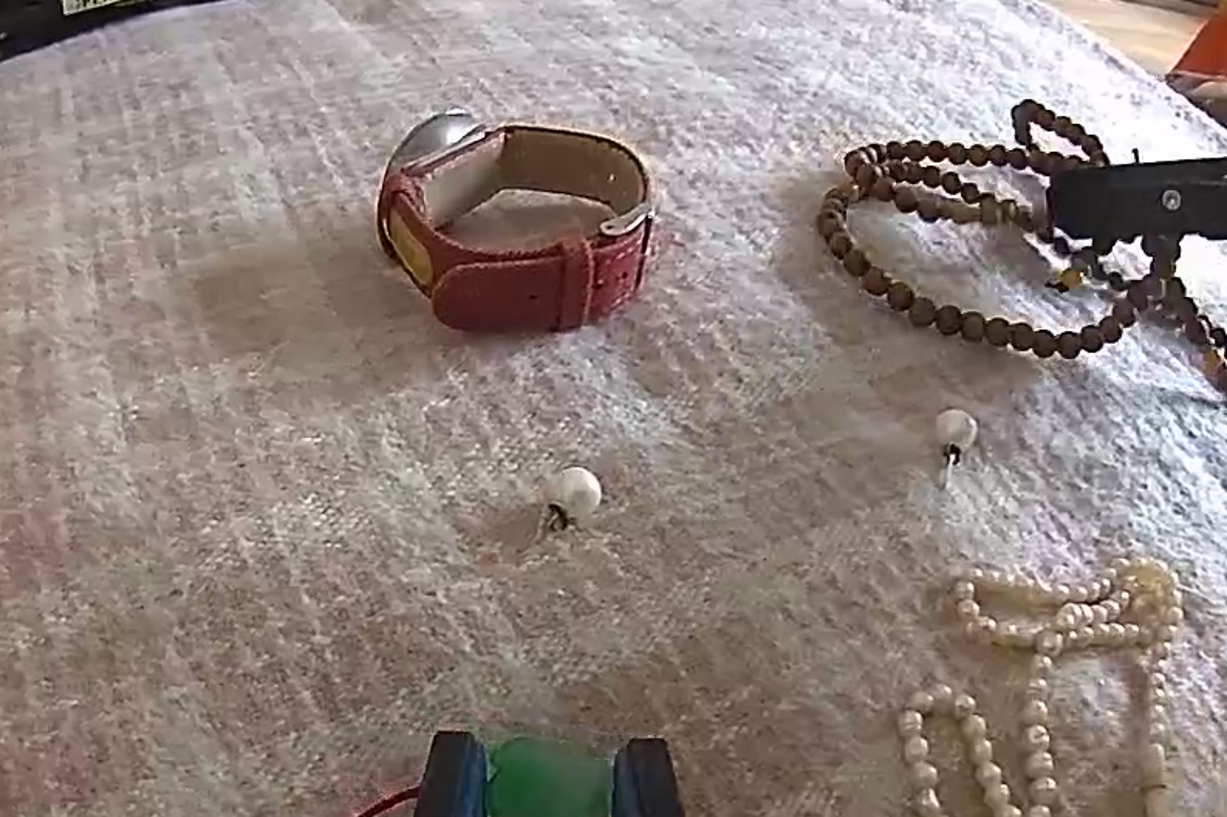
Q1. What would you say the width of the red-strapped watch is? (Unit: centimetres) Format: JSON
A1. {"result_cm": 5.7}

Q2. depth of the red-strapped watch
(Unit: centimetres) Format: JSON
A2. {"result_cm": 20.1}

